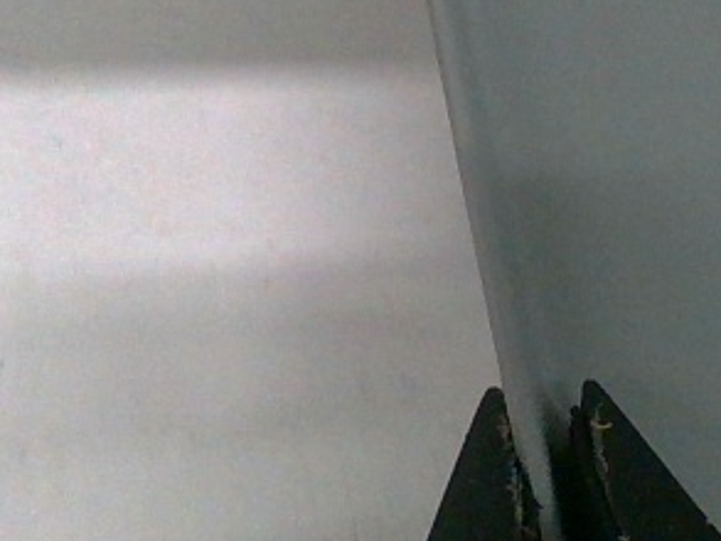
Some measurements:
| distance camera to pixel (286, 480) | 190 millimeters |
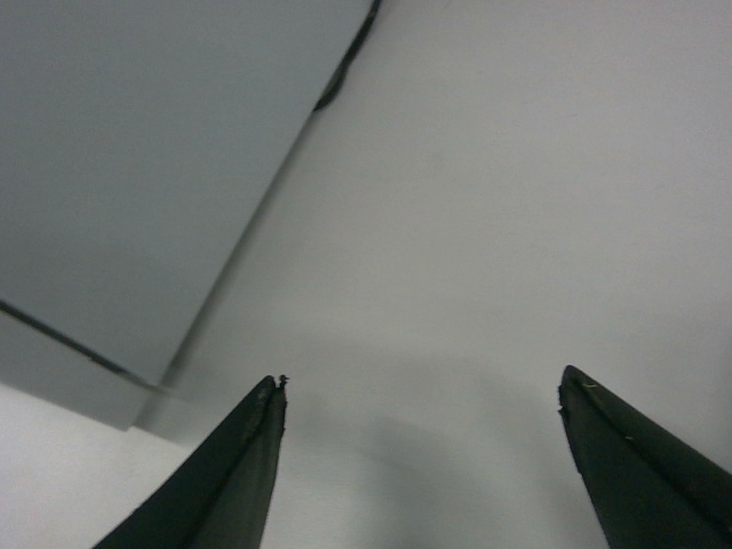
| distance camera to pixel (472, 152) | 208 millimeters |
